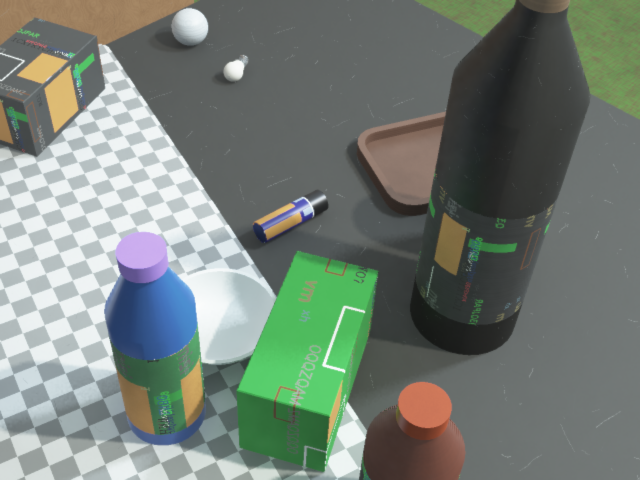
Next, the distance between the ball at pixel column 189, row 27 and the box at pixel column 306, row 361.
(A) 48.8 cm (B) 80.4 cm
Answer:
(A) 48.8 cm
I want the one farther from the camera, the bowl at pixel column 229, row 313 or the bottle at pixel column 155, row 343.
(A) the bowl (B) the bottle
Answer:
(A) the bowl
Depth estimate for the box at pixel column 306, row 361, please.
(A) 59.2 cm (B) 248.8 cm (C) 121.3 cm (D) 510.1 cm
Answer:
(A) 59.2 cm
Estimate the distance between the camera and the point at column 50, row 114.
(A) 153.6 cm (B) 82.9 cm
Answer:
(B) 82.9 cm
